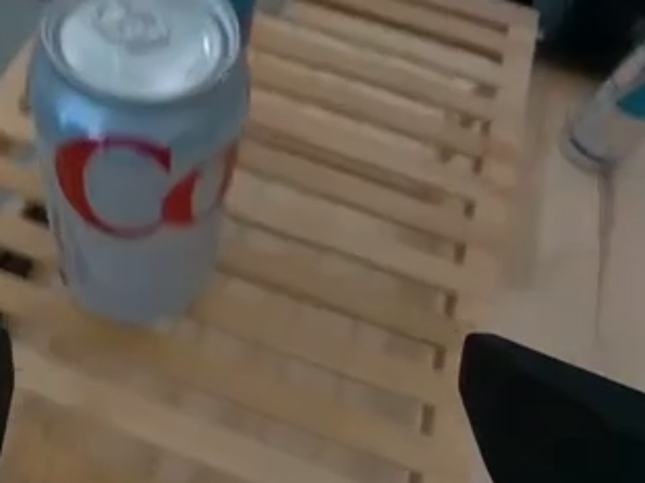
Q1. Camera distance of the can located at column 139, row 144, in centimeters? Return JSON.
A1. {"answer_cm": 17.1}

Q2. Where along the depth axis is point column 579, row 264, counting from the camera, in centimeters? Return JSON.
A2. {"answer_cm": 54.9}

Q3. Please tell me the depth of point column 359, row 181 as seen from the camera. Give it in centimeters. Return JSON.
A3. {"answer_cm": 32.6}

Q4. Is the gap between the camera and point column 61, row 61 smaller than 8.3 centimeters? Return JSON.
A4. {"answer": false}

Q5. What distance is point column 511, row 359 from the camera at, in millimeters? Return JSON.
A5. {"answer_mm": 102}

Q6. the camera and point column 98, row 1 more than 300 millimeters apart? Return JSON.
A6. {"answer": false}

